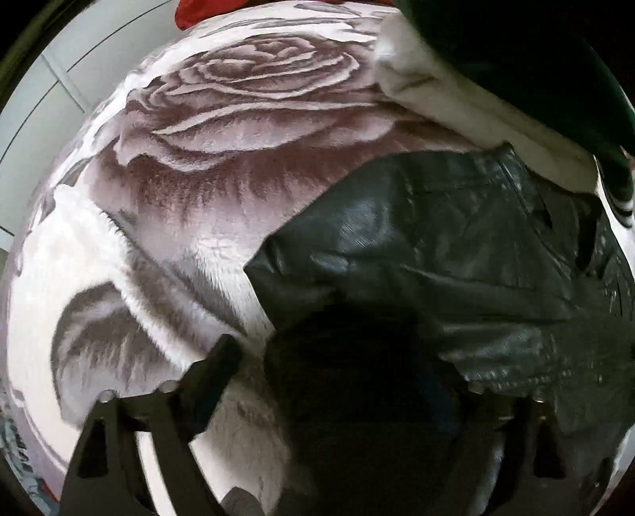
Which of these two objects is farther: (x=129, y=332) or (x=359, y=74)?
(x=359, y=74)

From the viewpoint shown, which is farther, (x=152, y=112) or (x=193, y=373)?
(x=152, y=112)

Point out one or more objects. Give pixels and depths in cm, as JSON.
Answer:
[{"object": "rose-patterned blanket", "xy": [238, 139], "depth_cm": 17.2}]

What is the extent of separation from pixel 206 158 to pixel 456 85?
7.95 inches

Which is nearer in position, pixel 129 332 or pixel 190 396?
pixel 190 396

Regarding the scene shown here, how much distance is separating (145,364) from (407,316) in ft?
0.53

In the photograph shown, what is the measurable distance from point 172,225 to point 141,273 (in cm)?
3.7

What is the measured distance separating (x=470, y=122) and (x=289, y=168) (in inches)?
5.86

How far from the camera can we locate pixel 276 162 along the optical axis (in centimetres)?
16.1

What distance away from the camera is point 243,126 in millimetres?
178

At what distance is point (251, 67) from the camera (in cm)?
22.1

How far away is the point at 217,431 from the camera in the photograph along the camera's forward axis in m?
0.10

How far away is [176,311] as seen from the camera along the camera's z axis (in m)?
0.11

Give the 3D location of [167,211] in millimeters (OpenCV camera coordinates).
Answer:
(-102, -37, 138)

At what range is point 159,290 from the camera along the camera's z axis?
0.11 meters

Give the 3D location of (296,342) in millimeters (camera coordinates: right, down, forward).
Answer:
(-11, 37, 115)

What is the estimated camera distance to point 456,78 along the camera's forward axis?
0.12 m

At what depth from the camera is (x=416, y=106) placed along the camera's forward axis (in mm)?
159
